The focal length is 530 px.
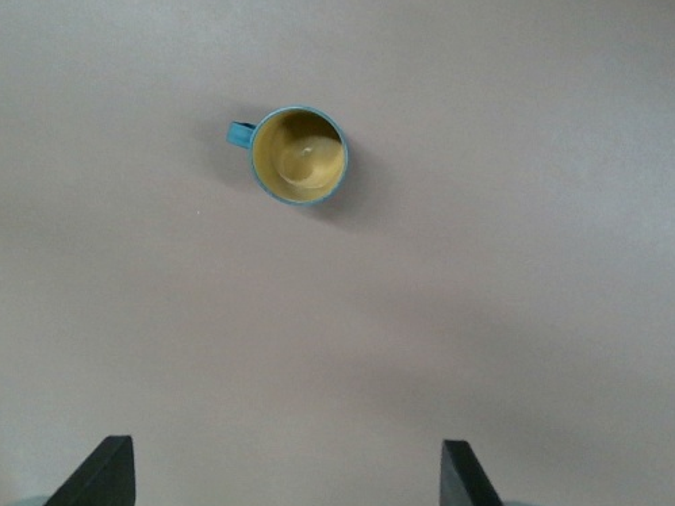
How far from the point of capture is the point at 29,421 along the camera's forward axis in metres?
0.609

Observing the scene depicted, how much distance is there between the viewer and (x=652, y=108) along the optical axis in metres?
0.514

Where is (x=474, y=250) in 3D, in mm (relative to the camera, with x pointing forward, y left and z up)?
(550, -142, 2)

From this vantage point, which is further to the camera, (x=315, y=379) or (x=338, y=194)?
(x=315, y=379)

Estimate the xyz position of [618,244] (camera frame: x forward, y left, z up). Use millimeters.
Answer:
(544, -291, 9)

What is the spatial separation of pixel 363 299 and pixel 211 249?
171 millimetres

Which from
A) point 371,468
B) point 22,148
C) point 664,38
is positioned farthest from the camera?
point 371,468

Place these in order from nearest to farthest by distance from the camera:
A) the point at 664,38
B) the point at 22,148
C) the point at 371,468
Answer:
the point at 664,38, the point at 22,148, the point at 371,468

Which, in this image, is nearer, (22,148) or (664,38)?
(664,38)

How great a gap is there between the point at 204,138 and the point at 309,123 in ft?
0.352

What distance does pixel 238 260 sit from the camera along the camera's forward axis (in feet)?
1.830

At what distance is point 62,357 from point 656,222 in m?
0.661

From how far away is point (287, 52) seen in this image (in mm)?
510

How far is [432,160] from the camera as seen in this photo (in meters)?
0.530

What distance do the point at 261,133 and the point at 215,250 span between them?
161mm

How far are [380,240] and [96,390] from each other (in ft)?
1.217

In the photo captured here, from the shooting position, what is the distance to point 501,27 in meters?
0.500

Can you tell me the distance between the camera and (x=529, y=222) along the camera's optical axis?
1.777 ft

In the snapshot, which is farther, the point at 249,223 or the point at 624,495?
the point at 624,495

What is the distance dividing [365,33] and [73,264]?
1.282 feet

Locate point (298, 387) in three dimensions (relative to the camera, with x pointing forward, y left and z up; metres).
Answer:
(0.590, 0.045, -0.152)

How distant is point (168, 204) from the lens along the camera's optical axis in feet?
1.792

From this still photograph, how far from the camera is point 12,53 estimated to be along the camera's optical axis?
51.5 cm
